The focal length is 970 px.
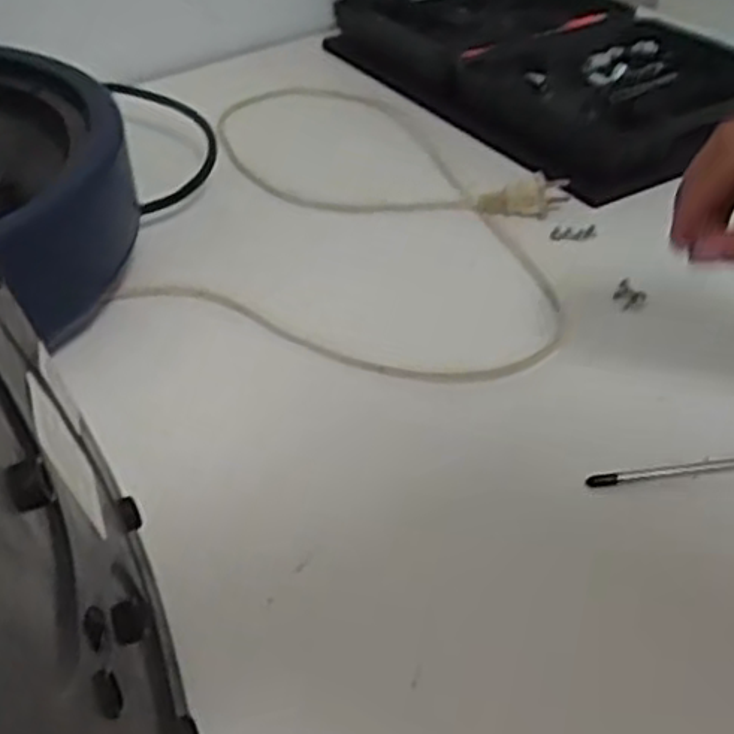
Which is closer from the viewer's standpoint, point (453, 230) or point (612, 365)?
point (612, 365)

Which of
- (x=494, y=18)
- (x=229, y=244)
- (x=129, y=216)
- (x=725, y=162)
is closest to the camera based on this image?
(x=725, y=162)

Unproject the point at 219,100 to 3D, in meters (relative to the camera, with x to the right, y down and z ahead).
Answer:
(-0.118, -0.212, 0.768)

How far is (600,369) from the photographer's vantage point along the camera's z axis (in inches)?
20.29

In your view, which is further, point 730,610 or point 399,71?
point 399,71

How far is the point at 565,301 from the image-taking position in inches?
21.77

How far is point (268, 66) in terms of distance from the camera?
0.823 meters

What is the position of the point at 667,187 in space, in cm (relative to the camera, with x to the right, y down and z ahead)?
(20.1, -12.0, 65.4)

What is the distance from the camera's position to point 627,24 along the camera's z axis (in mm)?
825

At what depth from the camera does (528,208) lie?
2.062 ft

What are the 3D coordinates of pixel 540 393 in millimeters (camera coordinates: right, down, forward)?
(88, 14, 497)

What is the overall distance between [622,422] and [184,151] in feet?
1.346

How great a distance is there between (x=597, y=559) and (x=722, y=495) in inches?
2.86

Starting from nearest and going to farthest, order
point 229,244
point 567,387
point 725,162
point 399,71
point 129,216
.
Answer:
point 725,162
point 567,387
point 129,216
point 229,244
point 399,71

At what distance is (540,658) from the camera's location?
1.292 feet

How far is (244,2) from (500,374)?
1.892 ft

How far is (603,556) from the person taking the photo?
414mm

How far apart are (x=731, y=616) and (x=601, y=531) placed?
61 millimetres

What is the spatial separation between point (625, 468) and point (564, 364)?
3.22 inches

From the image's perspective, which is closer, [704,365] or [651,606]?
[651,606]

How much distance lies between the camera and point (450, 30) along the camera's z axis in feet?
2.821

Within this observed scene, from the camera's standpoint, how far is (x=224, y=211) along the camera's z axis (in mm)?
634
